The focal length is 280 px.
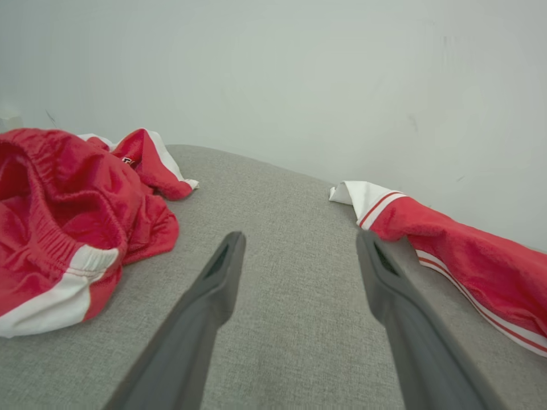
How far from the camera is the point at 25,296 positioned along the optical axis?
14.2cm

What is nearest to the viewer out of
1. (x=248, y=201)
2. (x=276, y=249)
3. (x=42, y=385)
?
(x=42, y=385)

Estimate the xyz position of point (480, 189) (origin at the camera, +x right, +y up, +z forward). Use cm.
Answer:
(48.4, 3.5, 62.3)

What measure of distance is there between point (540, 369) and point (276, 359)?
0.204 meters

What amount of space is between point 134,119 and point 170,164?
1.646 ft

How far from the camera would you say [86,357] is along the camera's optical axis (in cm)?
15.6

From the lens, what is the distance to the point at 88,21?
1.987 ft

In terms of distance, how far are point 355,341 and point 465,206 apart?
2.058ft

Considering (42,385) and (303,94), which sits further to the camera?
(303,94)

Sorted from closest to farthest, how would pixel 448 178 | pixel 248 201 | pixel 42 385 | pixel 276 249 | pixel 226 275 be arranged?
pixel 226 275 < pixel 42 385 < pixel 276 249 < pixel 248 201 < pixel 448 178

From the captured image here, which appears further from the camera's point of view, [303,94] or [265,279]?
[303,94]

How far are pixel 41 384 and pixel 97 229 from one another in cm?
8.9

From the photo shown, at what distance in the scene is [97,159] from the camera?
7.72 inches

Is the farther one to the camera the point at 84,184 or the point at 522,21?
the point at 522,21

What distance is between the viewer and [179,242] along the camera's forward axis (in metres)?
0.239

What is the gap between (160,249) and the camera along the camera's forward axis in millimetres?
223

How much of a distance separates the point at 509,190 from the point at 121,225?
771 millimetres

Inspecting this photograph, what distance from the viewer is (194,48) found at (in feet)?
1.940

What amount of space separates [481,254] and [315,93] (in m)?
0.471

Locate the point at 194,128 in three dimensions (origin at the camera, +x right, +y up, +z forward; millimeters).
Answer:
(-190, 183, 687)

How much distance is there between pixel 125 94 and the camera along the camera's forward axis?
67.6 centimetres

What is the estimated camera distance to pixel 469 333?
0.209m

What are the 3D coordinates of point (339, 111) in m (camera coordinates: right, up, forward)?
(0.143, 0.202, 0.596)
